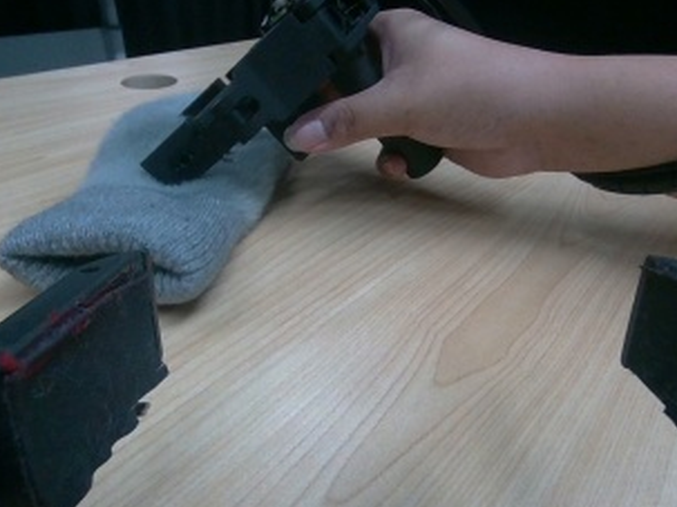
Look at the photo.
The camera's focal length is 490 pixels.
Between point 14,251 and point 12,108, how far is it?
1. 114 centimetres
2. 13 centimetres
3. 55 centimetres
4. 26 centimetres
-> 4.
Tell me how far into the scene point 12,108 sits, measured from the camera.
1. 24 centimetres
2. 38 centimetres
-> 2.
What's the distance to point 14,251 from the camera position?
1. 9 centimetres
2. 4 centimetres
3. 19 centimetres
-> 3.
Is point 347,83 nearer the camera than point 470,208 is?
1. No
2. Yes
-> 2.
